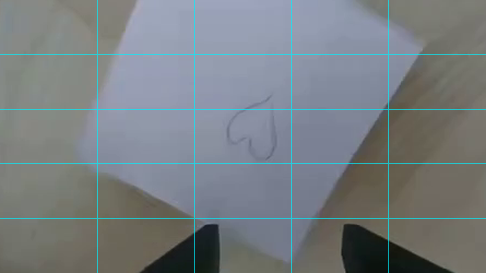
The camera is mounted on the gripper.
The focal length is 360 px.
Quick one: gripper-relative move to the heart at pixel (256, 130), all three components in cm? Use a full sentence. The arm brings its fingertips to the heart at pixel (256, 130) by translating the gripper 0.9 cm left, 3.4 cm up and 0.6 cm forward.
